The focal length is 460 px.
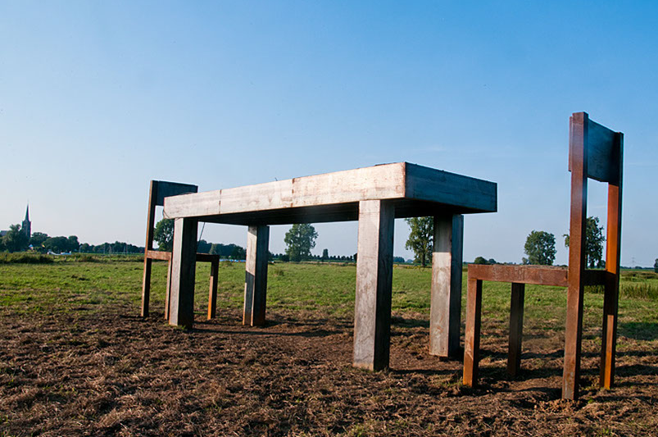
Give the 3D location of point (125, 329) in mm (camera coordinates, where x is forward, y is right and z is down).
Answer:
(9674, -4253, 2320)

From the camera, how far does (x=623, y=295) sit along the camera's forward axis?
21514mm

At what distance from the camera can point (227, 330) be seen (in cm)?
1043

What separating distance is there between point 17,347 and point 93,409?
3.93 m

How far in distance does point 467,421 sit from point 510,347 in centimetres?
235

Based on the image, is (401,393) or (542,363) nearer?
(401,393)

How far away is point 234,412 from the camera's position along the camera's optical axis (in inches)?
180

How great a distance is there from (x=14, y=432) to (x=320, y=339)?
6.04m

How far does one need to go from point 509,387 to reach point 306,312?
836 cm

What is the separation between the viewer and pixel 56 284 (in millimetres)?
19845

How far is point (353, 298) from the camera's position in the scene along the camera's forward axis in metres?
18.3

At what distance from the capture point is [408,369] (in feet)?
22.6

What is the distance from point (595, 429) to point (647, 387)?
7.06 feet

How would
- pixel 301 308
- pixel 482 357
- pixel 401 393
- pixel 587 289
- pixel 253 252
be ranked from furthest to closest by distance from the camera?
pixel 587 289 → pixel 301 308 → pixel 253 252 → pixel 482 357 → pixel 401 393

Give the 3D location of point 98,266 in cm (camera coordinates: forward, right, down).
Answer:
(3919, -1951, 404)

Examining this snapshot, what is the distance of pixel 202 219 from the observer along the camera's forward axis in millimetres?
11048

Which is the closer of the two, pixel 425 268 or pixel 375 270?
pixel 375 270

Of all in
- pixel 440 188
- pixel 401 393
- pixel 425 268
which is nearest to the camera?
pixel 401 393

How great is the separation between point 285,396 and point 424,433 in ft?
5.55

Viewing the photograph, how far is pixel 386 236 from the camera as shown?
20.9ft

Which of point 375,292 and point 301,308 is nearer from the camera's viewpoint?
point 375,292

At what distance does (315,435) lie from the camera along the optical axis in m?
4.10

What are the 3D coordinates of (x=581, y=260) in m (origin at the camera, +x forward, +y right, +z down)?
(4.97, 2.76, 0.46)
